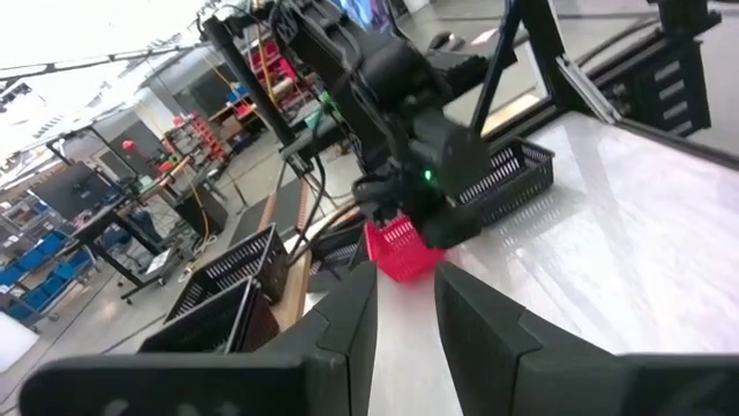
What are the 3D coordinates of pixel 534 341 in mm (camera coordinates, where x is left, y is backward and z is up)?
(-27, -61, -21)

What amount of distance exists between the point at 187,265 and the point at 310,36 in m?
3.803

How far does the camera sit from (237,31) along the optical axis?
0.987m

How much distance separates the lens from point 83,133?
4.172m

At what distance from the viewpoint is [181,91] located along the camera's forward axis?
4.683 metres

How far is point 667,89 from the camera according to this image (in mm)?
750

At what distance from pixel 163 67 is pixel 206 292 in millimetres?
5001

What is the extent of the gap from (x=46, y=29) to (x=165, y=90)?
1.457 m

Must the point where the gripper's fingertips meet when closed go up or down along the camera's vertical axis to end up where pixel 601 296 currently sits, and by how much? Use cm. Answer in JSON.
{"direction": "down", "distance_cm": 7.9}

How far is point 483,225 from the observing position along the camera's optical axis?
62.9cm

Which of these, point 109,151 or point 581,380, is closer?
point 581,380

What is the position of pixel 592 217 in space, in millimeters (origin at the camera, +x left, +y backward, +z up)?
(-311, -524, -9)

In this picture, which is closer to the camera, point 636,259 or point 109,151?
point 636,259

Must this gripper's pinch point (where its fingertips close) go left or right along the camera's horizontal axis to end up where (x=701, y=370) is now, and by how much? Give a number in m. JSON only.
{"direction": "right", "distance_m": 0.021}

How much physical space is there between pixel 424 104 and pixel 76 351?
4306mm

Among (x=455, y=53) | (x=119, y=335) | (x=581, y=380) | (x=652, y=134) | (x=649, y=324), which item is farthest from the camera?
(x=119, y=335)

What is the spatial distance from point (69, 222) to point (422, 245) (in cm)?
422.8

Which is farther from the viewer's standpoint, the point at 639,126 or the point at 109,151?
the point at 109,151

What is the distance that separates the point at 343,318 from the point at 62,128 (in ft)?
17.615

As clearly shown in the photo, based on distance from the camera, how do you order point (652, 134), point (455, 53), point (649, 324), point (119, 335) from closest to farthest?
point (649, 324)
point (652, 134)
point (455, 53)
point (119, 335)

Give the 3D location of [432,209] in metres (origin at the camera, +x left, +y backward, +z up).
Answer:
(-0.076, -0.476, 0.002)

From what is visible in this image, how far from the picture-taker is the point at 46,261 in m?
4.228

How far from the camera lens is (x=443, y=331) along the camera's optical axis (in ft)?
0.309

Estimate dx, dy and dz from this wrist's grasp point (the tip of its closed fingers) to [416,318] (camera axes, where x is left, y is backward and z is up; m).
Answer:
(-0.055, -0.446, -0.140)

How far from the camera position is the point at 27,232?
13.428 feet

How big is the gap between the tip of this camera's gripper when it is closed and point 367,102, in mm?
327

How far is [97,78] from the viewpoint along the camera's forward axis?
418.1 centimetres
